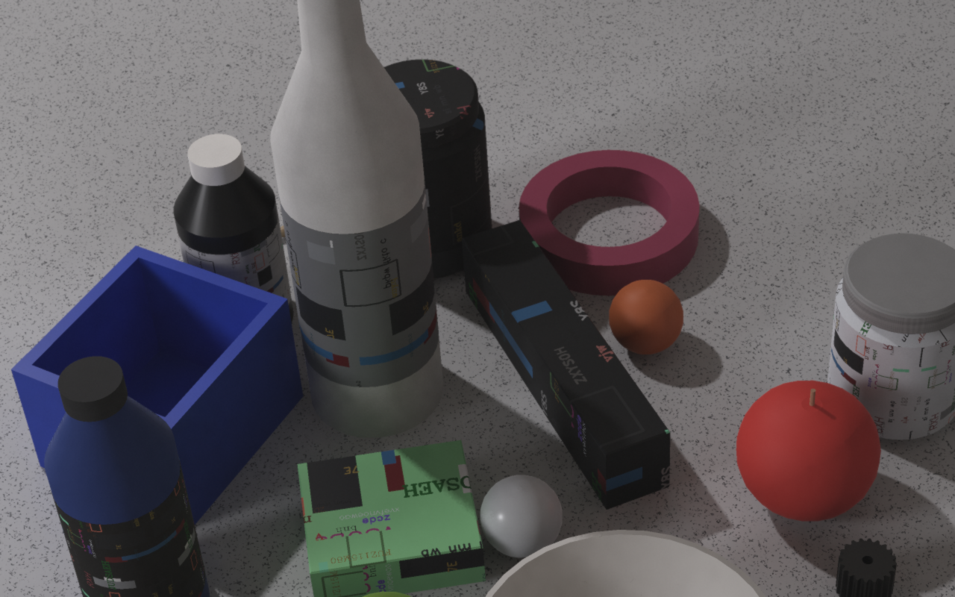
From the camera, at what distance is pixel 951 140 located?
1256 mm

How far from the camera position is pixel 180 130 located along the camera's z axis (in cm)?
130.9

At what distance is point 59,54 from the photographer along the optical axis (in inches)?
54.39

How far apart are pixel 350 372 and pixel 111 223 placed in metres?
0.26

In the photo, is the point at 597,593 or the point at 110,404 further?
the point at 597,593

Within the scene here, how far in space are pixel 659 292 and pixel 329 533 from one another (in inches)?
9.44

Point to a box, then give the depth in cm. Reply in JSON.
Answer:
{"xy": [391, 522], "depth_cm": 100.7}

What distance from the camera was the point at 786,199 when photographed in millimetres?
1222

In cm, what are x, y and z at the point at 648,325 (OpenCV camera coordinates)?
(9.6, 1.5, 109.8)

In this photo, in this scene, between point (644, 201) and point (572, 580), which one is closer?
point (572, 580)

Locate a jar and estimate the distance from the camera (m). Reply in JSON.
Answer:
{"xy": [897, 333], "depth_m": 1.014}

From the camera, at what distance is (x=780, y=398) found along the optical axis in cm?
100.4

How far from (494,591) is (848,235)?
0.37 m

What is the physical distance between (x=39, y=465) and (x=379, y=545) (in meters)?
0.22

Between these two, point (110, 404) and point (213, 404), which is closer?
point (110, 404)

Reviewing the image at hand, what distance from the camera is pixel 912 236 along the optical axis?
104.6 centimetres

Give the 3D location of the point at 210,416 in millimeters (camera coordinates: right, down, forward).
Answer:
(-141, 62, 1029)

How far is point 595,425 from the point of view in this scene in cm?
102.7

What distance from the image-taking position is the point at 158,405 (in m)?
1.11
